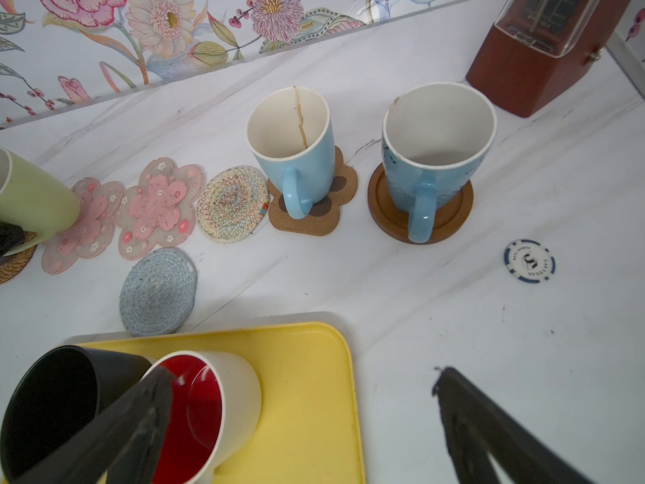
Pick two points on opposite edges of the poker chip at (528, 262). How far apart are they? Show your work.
True size ≈ 3.9 cm
Opposite edges: (519, 279), (540, 244)
Size in pixels = sqrt((540 - 519)^2 + (279 - 244)^2) = 41 px
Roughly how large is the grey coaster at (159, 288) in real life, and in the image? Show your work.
True size ≈ 10.1 cm
Opposite edges: (158, 249), (158, 334)
Size in pixels = 334 - 249 = 85 px
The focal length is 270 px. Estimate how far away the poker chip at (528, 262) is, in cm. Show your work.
Distance = focal length * true size / size in pixels = 270 * 3.9 / 41 = 25.7 cm
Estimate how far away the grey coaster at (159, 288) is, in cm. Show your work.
Distance = focal length * true size / size in pixels = 270 * 10.1 / 85 = 32.1 cm
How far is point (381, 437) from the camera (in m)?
0.236
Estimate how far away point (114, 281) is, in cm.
36.6
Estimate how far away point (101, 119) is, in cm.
51.8
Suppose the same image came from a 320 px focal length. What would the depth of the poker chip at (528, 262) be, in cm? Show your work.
Distance = focal length * true size / size in pixels = 320 * 3.9 / 41 = 30.4 cm
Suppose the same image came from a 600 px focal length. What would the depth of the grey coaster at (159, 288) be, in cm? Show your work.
Distance = focal length * true size / size in pixels = 600 * 10.1 / 85 = 71.3 cm
